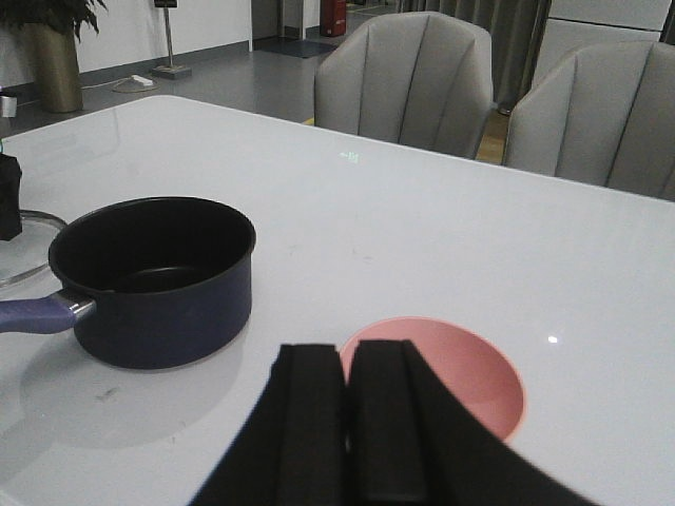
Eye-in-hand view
point (288,303) camera depth: 53.6 centimetres.
line length point (428,195) to point (243,293): 40.1 centimetres.
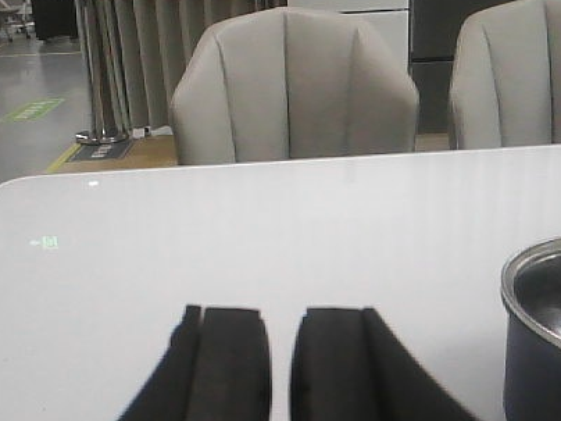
point (289,309) camera depth: 55.3 centimetres.
line length point (418,253) to point (377,360): 54.7 centimetres.
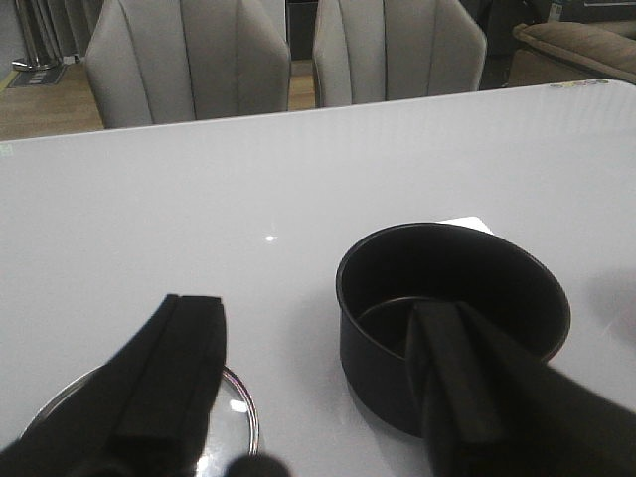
point (604,128) camera depth: 80.7 centimetres.
line length point (395,123) to point (128,37): 71.8 centimetres.
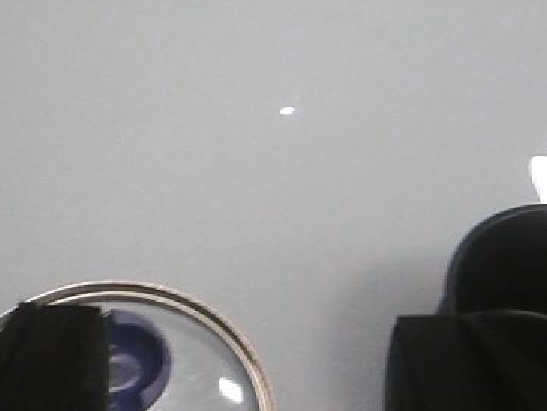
point (331,69) camera depth: 63.5 centimetres.
line length point (543,189) to point (541,312): 14.1 centimetres.
